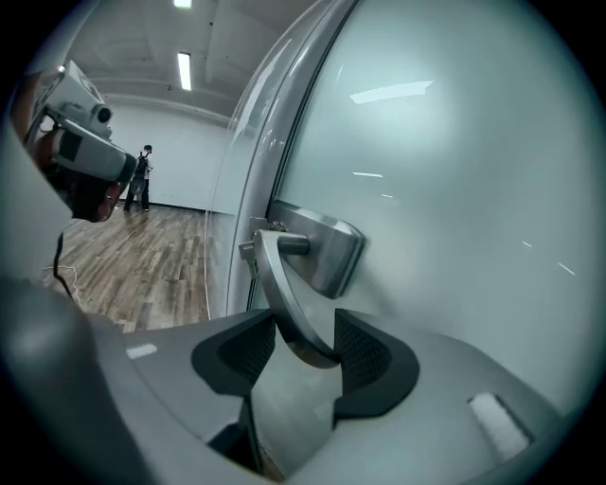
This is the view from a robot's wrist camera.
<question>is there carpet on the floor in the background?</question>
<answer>no, it looks like wood planks</answer>
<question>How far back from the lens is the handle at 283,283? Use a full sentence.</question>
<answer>In camera coordinates, the handle at 283,283 has a depth of 3.7in.</answer>
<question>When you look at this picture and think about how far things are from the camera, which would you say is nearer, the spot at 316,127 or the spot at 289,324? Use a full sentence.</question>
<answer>Weighing the spot at 316,127 against the spot at 289,324 for camera distance, the nearer is the spot at 289,324.</answer>
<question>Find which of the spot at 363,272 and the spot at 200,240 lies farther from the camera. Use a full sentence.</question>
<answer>Between the spot at 363,272 and the spot at 200,240, the greater distance from the camera belongs to the spot at 200,240.</answer>
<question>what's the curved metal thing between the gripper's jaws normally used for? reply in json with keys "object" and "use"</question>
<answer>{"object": "door handle", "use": "opening and closing a door"}</answer>
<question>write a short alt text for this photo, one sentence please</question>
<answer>a gripper closing around a metal lever on a frosted glass panel, with a wood-look floor and a person in the background.</answer>
